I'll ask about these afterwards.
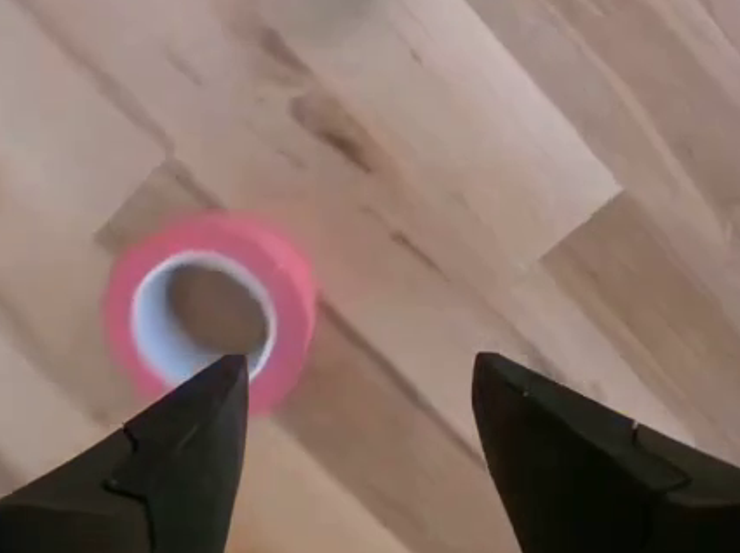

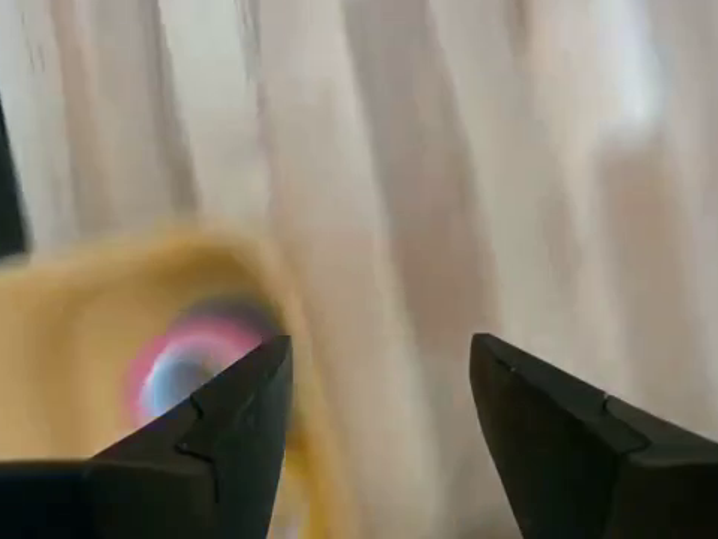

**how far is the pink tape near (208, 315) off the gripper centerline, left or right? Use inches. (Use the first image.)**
left 1.8

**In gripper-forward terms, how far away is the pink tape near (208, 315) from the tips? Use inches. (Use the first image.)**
2.9

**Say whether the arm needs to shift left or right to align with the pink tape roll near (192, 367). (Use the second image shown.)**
left

